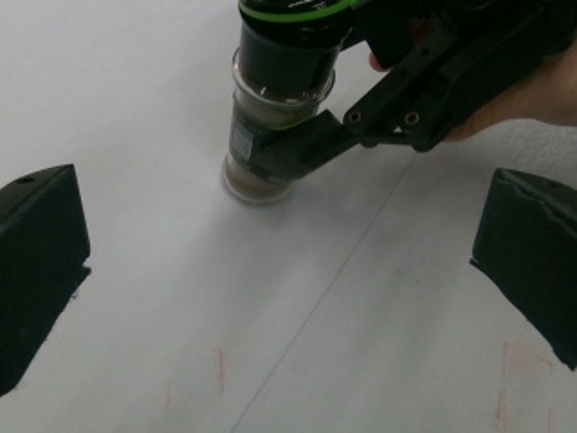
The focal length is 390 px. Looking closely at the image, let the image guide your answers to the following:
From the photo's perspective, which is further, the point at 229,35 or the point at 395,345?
the point at 229,35

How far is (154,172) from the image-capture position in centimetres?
21.2

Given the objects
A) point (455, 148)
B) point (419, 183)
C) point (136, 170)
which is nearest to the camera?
point (136, 170)

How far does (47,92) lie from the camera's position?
0.225m

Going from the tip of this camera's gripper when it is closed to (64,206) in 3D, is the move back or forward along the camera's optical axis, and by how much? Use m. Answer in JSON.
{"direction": "back", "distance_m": 0.033}

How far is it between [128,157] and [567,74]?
7.99 inches

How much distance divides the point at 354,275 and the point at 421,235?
49 mm

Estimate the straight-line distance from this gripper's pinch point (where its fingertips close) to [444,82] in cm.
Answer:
7.7

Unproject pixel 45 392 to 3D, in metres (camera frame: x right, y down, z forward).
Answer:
(-0.098, 0.071, 0.150)

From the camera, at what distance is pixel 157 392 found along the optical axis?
0.519ft

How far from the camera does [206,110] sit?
0.241 metres

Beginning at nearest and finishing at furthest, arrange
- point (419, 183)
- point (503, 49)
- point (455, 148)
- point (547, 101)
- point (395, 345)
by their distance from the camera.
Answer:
point (503, 49) < point (547, 101) < point (395, 345) < point (419, 183) < point (455, 148)

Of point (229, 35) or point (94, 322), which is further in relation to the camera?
point (229, 35)

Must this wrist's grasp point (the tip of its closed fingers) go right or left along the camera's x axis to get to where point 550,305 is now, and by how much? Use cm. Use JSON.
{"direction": "right", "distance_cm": 5.1}

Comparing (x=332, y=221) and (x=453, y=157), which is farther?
(x=453, y=157)

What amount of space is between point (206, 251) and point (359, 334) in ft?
0.276

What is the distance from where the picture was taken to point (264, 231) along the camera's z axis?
0.206m

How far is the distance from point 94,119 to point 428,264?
206 millimetres

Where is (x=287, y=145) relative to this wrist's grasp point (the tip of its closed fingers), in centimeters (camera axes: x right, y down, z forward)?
(0.3, -2.6, 5.9)

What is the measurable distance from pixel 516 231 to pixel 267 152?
0.111 meters

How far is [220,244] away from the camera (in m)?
0.197

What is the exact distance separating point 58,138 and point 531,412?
276mm

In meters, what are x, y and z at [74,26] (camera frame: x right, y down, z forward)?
(-0.147, -0.131, 0.258)

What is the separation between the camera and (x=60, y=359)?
156 mm

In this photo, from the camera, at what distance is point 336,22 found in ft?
0.424

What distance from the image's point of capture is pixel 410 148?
0.257 m

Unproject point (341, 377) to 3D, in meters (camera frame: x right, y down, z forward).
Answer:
(0.023, 0.072, 0.177)
